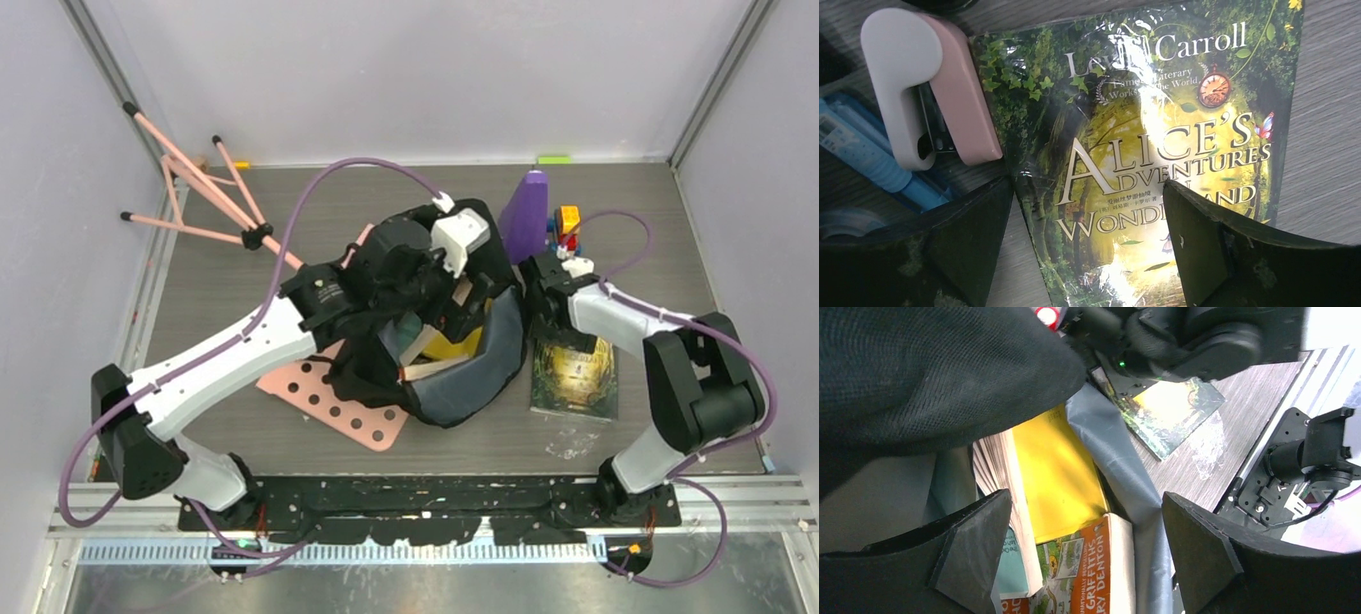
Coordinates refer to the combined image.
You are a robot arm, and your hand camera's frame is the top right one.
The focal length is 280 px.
The lateral move that lines the hand up with the tape roll located at (844, 220) is 12.4 centimeters to the left.
From the lens, the tape roll located at (844, 220) is about 14.1 centimeters away.
